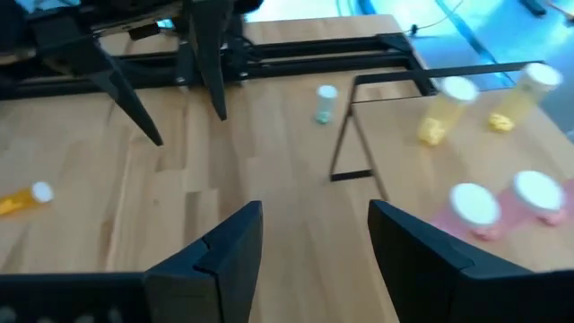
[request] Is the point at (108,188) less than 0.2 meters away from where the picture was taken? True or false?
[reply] false
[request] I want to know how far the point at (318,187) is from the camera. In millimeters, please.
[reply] 406
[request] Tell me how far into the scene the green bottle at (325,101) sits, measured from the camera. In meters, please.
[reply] 0.432
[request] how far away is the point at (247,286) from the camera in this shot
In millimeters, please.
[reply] 82
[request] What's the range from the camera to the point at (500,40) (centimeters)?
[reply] 207.8
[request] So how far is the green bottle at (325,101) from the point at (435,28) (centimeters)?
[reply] 217.1
